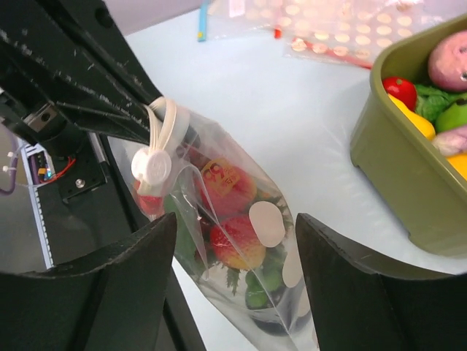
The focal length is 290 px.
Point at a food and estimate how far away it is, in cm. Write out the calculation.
Location: (398, 87)
Edges: (387, 78), (416, 100)
Size in pixels = √((416 - 387)² + (100 - 78)²) = 36 px
Real size ≈ 5.0 cm
Depth = focal length × real size / size in pixels = 290 × 5.0 / 36 = 40.3 cm
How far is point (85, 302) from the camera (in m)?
0.061
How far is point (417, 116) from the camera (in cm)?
35.1
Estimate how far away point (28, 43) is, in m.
0.120
